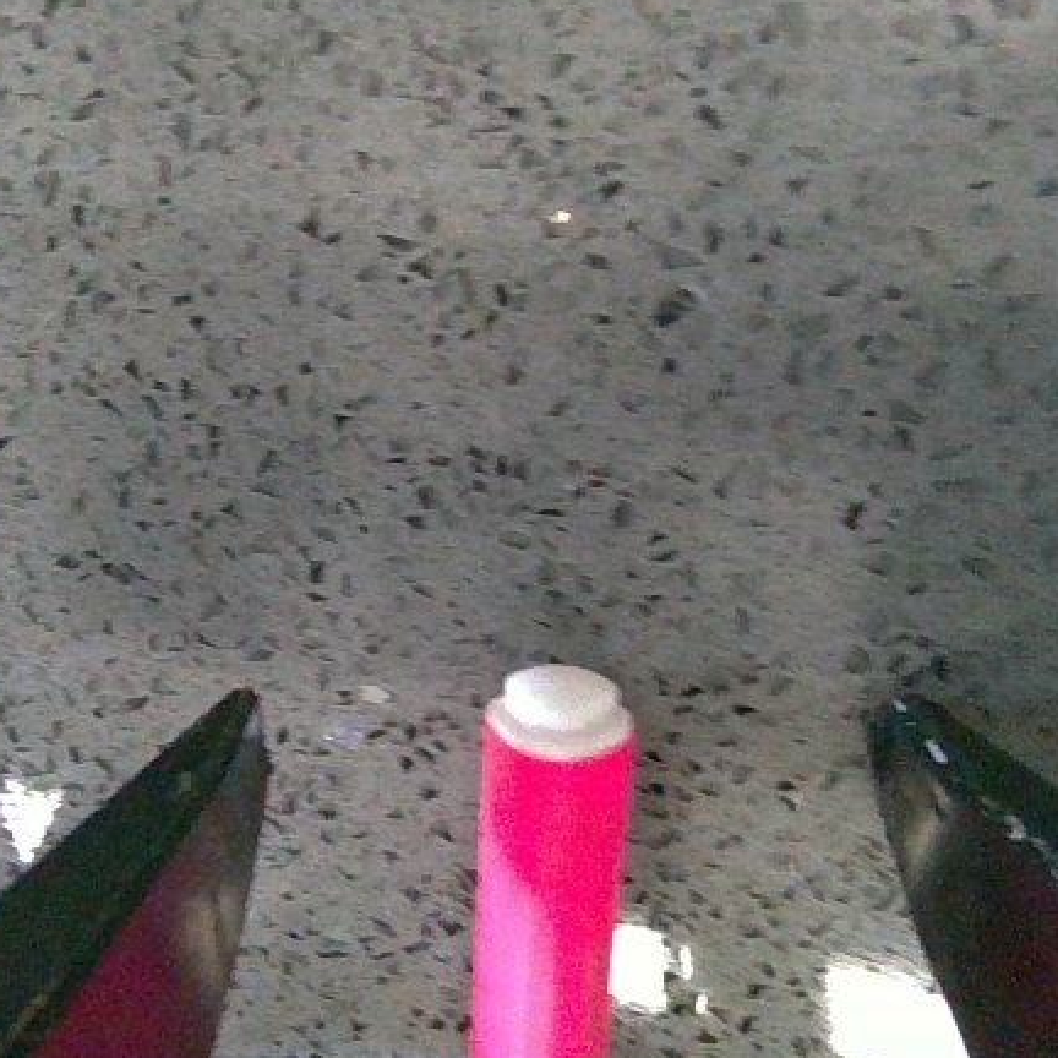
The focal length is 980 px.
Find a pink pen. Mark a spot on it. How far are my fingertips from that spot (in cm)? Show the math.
Where the fingertips would meet: pixel (552, 728), depth ≈ 10.0 cm
Pink pen: pixel (559, 728), depth ≈ 9.9 cm
Forward = object depth − fingertip depth = 9.9 − 10.0 = -0.1 cm
Right of the fingertips ≈ 0.1 cm
Down from the fingertips ≈ 0.0 cm
Straight-line distance = √(forward² + right² + down²) = √((-0.1)² + 0.1² + 0.0²) = 0.1 cm
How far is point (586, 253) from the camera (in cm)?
10.1
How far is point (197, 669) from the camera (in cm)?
12.0
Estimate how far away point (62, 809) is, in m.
0.13
